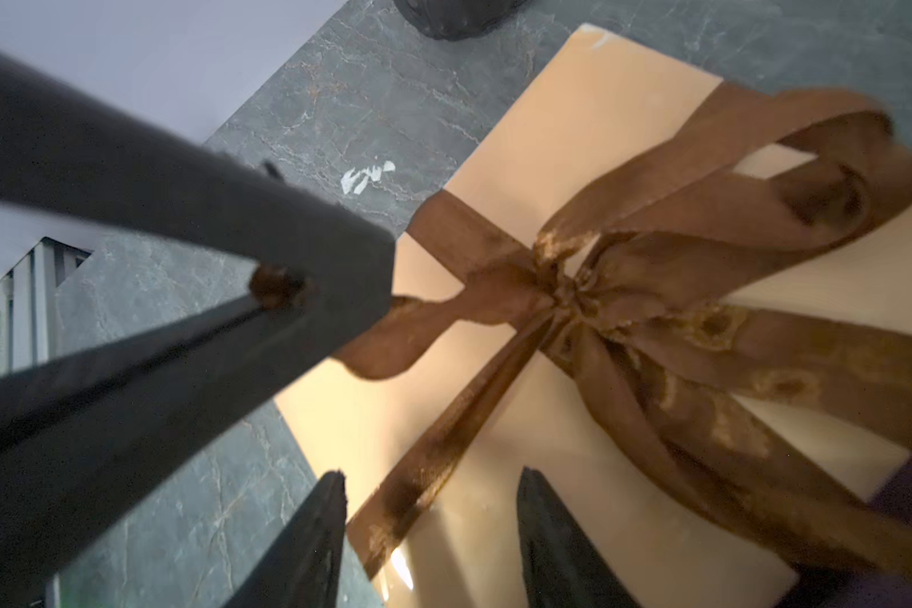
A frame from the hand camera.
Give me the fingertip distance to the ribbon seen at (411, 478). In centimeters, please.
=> 1.1
